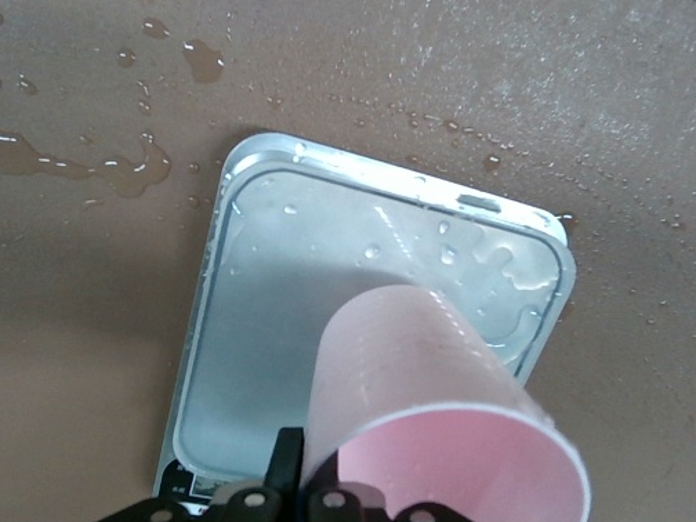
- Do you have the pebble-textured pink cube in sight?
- No
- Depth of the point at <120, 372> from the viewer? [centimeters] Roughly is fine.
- 25 centimeters
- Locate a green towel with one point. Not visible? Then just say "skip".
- skip
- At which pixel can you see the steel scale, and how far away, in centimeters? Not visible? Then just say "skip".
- <267, 341>, 21 centimeters
